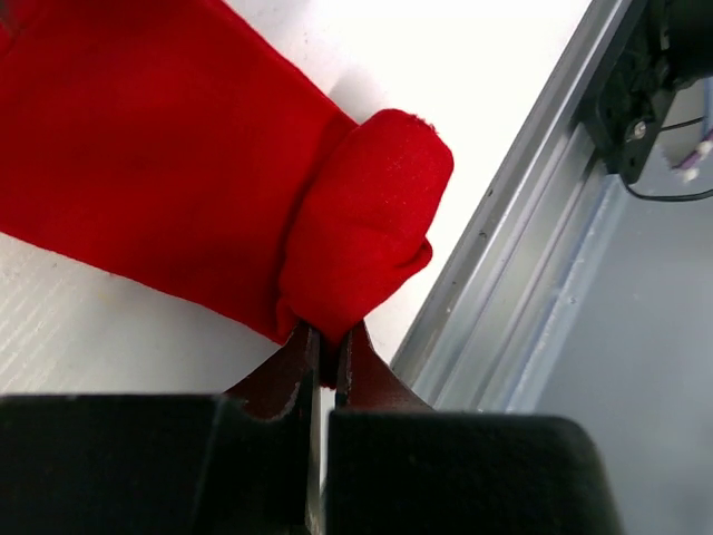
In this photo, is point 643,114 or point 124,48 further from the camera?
point 643,114

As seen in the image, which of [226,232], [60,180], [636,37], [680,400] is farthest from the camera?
[680,400]

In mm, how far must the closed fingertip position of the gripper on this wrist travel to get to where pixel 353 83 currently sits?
89

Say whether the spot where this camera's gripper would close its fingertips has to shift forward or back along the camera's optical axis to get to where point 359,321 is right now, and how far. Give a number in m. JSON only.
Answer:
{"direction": "back", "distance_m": 0.019}

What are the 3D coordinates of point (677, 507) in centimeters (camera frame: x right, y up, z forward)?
(29.3, -21.5, 39.2)

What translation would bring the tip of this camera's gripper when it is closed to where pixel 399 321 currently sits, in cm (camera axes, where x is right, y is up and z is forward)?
(2.5, -0.4, 3.8)

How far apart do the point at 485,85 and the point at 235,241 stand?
0.142m

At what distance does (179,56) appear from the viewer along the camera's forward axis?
0.120m

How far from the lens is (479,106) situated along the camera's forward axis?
20.2 cm

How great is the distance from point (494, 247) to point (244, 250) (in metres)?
0.130

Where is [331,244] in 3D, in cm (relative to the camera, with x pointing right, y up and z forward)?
(-0.7, 0.8, 12.8)

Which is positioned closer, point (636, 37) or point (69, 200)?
point (69, 200)

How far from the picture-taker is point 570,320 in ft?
0.830

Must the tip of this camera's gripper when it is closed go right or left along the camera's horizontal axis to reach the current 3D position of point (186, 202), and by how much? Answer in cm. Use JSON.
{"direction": "left", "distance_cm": 4.3}

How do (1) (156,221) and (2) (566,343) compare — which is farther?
(2) (566,343)

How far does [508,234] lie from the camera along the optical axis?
22.1 cm

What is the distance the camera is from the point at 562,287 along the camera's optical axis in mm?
247

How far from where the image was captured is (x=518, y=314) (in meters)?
0.230

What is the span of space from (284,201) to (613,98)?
21.4 centimetres

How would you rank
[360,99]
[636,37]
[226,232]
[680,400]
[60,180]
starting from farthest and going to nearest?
[680,400] → [636,37] → [360,99] → [226,232] → [60,180]

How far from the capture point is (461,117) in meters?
0.196

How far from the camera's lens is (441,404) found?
0.667 feet

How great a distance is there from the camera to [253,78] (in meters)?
0.134

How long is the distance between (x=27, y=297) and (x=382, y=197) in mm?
100

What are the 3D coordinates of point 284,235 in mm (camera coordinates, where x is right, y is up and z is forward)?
(-23, 11, 143)

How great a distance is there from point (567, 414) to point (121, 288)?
0.847 ft
